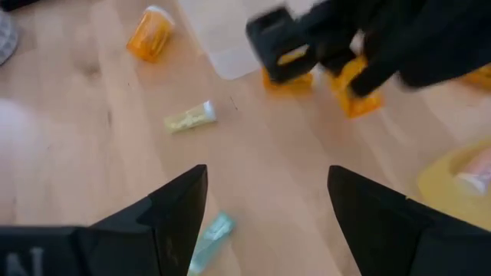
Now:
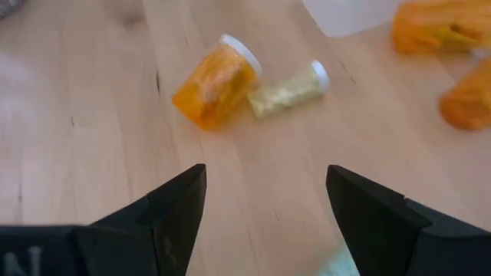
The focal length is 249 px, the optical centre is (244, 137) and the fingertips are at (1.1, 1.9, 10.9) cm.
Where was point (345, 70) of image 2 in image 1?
[232, 102]
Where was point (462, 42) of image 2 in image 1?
[306, 83]
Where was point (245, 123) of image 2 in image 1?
[164, 139]
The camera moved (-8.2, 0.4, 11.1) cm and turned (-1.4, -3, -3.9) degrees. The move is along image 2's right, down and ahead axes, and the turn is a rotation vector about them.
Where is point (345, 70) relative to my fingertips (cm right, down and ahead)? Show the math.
Match in image 1: (232, 102)
Lens distortion: small
Without the rotation = (232, 102) rotated by (1.4, 3, 3.9) degrees = (248, 96)
Shift in x = 248 - 345 = -97 px
Pixels from centre = 248 - 244 = 4 px
Depth = (focal length * move right - pixels from centre * move ahead) / shift = (249 * (-8.2) - 4 * 11.1) / (-97) = (-2041.8 - 44.4) / (-97) = -2086.2 / (-97) = 21.5 cm
Right of the camera = (x - centre x) * depth / focal length = (345 - 244) * 21.5 / 249 = 8.7 cm
Down from the camera = (y - centre y) * depth / focal length = (70 - 137) * 21.5 / 249 = -5.8 cm
Offset = (right, down, depth) - fingertips = (8.7, -5.8, 21.5) - (1.1, 1.9, 10.9) = (7.6, -7.7, 10.6) cm
Between the fingers? no
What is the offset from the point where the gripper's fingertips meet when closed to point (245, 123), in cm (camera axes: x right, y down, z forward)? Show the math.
Match in image 1: (164, 139)
Lens distortion: small
Without the rotation = (164, 139) rotated by (1.4, 3, 3.9) degrees = (178, 128)
Shift in x = 178 - 245 = -67 px
Pixels from centre = 178 - 244 = -66 px
Depth = (focal length * move right - pixels from centre * move ahead) / shift = (249 * (-8.2) - (-66) * 11.1) / (-67) = (-2041.8 - (-732.6)) / (-67) = -1309.2 / (-67) = 19.5 cm
Right of the camera = (x - centre x) * depth / focal length = (245 - 244) * 19.5 / 249 = 0.1 cm
Down from the camera = (y - centre y) * depth / focal length = (123 - 137) * 19.5 / 249 = -1.1 cm
Offset = (right, down, depth) - fingertips = (0.1, -1.1, 19.5) - (1.1, 1.9, 10.9) = (-1.0, -3.0, 8.6) cm
Between the fingers? no
